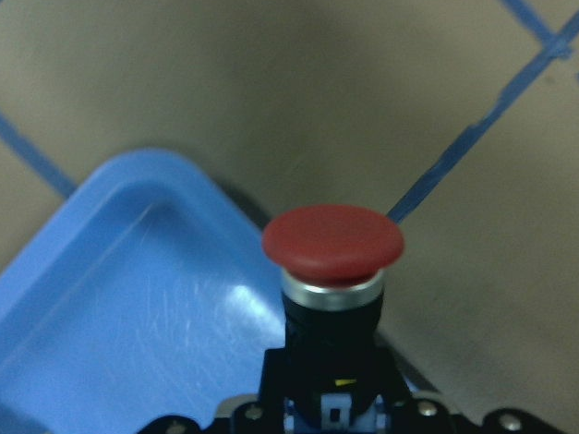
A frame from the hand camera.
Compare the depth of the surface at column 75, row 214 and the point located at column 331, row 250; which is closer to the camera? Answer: The point located at column 331, row 250.
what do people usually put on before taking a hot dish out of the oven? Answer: oven mitts
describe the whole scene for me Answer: A blue tray sits on a tan surface marked with strips of blue tape. In front of it, a black tool with a silver ring and a rounded red tip sticks up from the bottom of the frame. The tray is empty as far as can be seen, and the picture is a bit blurry.
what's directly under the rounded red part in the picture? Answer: a silver ring
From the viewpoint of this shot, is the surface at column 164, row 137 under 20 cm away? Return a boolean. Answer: False
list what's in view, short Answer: blue tray, blue tape strips, tan surface, red-tipped black tool with silver ring
